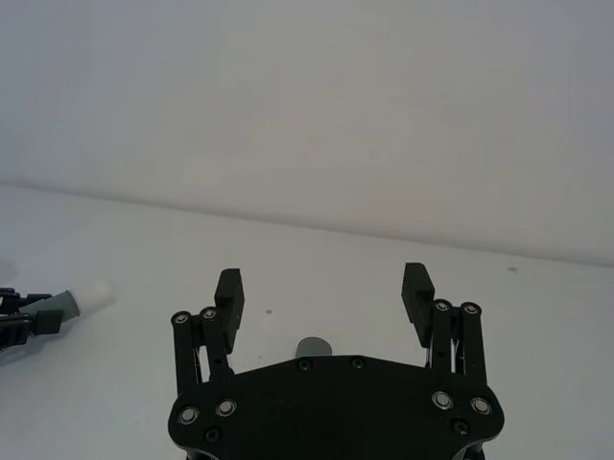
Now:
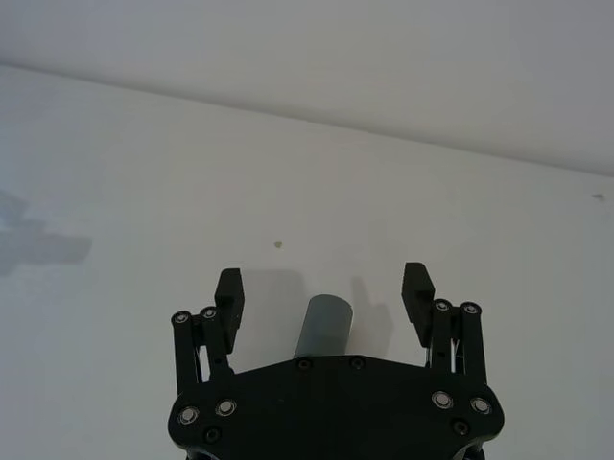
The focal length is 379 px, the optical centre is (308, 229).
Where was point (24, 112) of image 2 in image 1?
[53, 216]
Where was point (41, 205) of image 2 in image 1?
[71, 284]
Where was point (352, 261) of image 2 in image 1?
[328, 321]
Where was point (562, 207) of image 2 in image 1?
[487, 277]
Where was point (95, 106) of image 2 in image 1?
[113, 212]
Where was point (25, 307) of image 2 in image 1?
[60, 360]
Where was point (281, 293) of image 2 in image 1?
[273, 347]
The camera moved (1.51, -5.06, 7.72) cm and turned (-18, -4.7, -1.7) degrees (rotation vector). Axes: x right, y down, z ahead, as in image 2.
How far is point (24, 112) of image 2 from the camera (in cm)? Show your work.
In image 1: (53, 216)
Lens distortion: small
Without the rotation = (53, 216) rotated by (18, 4.7, 1.7) degrees = (84, 88)
Shift in x = 84 - 24 = 60 px
Pixels from centre = 84 - 308 = -224 px
Depth = (focal length * move right - pixels from centre * move ahead) / shift = (379 * 1.51 - (-224) * 7.72) / 60 = (572.29 - (-1729.28)) / 60 = 2301.57 / 60 = 38.4 cm
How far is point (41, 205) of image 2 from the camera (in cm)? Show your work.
In image 1: (71, 284)
Lens distortion: small
Without the rotation = (71, 284) rotated by (18, 4.7, 1.7) degrees = (111, 158)
Shift in x = 111 - 41 = 70 px
Pixels from centre = 111 - 308 = -197 px
Depth = (focal length * move right - pixels from centre * move ahead) / shift = (379 * 1.51 - (-197) * 7.72) / 70 = (572.29 - (-1520.84)) / 70 = 2093.13 / 70 = 29.9 cm
